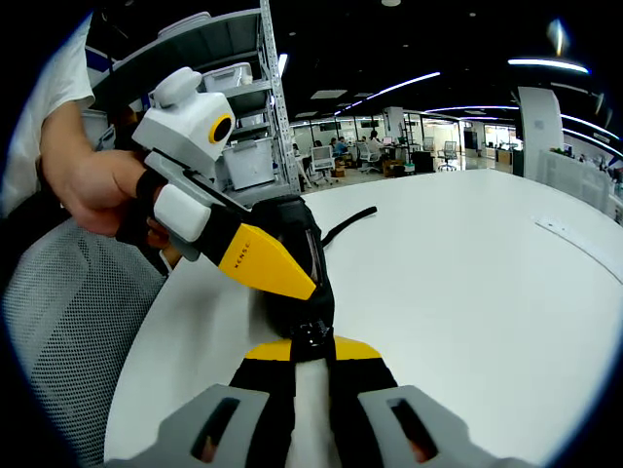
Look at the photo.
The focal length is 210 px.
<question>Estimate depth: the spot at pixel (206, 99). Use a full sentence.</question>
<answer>Measured from the camera, the spot at pixel (206, 99) is 11.3 centimetres away.</answer>
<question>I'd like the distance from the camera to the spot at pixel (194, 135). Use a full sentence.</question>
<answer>In camera coordinates, the spot at pixel (194, 135) has a depth of 11.3 centimetres.</answer>
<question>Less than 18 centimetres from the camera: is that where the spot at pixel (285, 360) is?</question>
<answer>Yes</answer>
